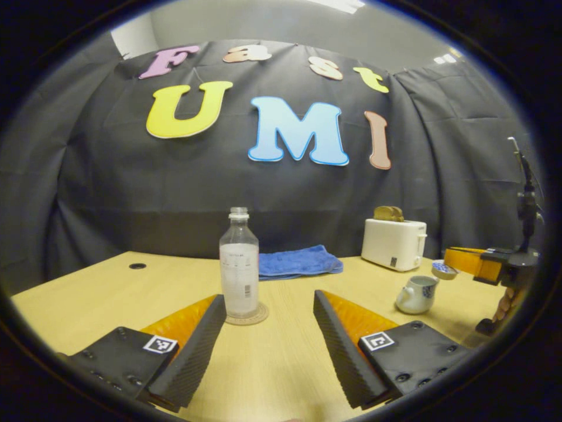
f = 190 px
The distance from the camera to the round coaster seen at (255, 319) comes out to 27.5 cm.
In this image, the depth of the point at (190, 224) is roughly 58.1 cm.
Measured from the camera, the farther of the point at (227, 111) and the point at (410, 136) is the point at (410, 136).
